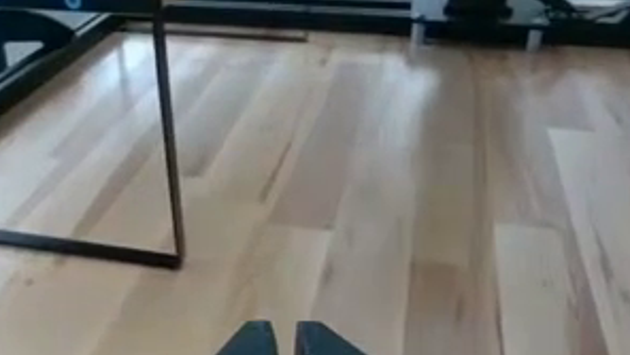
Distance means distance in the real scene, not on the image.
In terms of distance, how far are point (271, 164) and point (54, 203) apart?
0.144 m

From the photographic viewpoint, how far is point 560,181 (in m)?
0.459

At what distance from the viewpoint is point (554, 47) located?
702 millimetres

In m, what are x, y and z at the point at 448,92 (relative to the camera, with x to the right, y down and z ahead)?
(0.107, -0.069, 0.594)

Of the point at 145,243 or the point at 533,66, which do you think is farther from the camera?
the point at 533,66

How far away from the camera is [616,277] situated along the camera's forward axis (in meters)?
0.369

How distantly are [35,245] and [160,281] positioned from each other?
8.1 centimetres

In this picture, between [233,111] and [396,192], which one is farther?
[233,111]

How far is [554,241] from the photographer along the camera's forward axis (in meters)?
0.397

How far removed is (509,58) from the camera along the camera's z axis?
67.4 centimetres

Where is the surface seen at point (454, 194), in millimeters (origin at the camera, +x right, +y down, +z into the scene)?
(84, 11, 440)

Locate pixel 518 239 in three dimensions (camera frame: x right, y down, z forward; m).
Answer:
(0.111, 0.035, 0.397)

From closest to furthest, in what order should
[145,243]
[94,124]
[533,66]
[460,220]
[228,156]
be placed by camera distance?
[145,243] < [460,220] < [228,156] < [94,124] < [533,66]

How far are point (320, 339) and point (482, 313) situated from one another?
0.257m

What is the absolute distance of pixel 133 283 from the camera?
1.130ft

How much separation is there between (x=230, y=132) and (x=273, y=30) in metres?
0.252

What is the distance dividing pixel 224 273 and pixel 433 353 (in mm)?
113

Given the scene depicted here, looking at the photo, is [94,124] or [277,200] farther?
[94,124]

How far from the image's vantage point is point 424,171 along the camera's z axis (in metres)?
0.468

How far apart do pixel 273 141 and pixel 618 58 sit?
1.191ft

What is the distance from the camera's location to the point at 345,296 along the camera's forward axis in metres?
0.344

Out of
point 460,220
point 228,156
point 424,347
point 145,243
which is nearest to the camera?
point 424,347

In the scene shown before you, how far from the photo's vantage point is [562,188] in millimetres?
453
